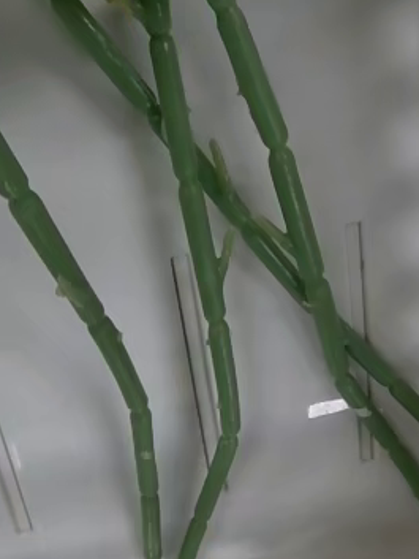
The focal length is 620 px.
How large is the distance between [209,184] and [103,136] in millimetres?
27

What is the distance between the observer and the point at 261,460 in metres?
0.178

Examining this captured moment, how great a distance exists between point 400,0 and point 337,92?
2.5 centimetres

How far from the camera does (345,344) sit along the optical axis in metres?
0.173

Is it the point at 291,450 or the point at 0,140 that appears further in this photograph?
the point at 291,450

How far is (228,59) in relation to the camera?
153 millimetres

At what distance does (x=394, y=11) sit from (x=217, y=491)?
132 millimetres

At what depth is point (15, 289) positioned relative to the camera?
0.514ft

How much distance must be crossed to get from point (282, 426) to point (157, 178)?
0.255ft

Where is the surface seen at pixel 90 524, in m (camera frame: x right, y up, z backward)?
(-0.035, -0.073, -0.176)

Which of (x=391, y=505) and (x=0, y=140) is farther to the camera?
(x=391, y=505)

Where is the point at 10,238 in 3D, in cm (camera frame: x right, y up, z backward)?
(-4.9, 1.0, -15.4)

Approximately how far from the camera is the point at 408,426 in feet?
0.600

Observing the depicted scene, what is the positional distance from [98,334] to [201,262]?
0.107 feet

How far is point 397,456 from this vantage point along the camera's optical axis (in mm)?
182

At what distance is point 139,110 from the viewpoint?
0.149 meters

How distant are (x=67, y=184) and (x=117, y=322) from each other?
3.7 centimetres

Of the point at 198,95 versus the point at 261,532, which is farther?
the point at 261,532

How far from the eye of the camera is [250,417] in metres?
0.175

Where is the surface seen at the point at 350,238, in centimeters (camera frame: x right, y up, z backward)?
(3.7, 1.0, -16.8)

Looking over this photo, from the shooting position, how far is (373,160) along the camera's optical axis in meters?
0.165
